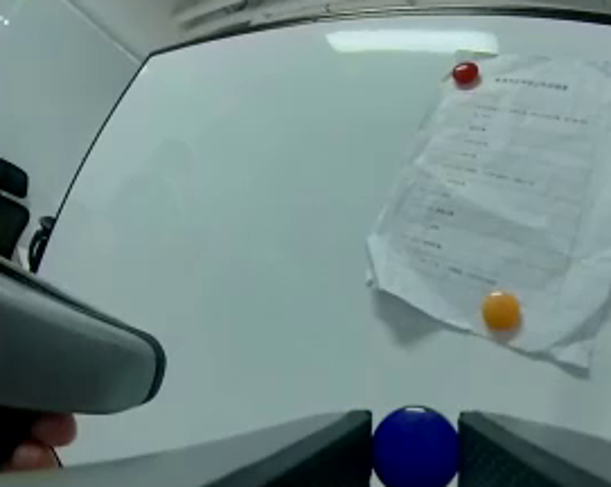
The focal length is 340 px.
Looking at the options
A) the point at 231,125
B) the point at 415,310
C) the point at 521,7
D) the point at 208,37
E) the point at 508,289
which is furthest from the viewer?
the point at 208,37

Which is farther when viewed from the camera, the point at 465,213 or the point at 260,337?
the point at 260,337

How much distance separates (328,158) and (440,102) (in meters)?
0.141

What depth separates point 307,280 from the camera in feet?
1.131

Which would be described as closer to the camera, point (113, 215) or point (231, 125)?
point (231, 125)

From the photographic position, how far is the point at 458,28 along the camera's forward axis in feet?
1.177

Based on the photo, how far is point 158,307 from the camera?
46.7 cm

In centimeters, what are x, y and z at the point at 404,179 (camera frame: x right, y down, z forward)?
(9.5, -6.4, 32.1)

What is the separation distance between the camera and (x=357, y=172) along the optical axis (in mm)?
357

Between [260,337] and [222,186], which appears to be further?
[222,186]

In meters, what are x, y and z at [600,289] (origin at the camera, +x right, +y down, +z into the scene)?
(0.216, 0.035, 0.189)

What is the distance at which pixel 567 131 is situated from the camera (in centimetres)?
24.2

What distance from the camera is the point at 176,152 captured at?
1.921ft

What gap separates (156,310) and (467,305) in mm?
400

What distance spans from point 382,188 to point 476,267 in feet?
0.416

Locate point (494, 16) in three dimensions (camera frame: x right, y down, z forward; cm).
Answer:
(21.7, -29.1, 33.6)

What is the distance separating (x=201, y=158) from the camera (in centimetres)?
53.0

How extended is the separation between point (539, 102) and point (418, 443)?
1.073ft

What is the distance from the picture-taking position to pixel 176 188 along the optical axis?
0.540 metres

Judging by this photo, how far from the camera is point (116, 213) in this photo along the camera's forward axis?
64.0cm

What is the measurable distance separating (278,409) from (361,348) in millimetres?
105

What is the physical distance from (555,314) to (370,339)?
0.512 feet

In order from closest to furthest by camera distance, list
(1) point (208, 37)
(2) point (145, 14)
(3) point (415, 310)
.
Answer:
(3) point (415, 310), (1) point (208, 37), (2) point (145, 14)
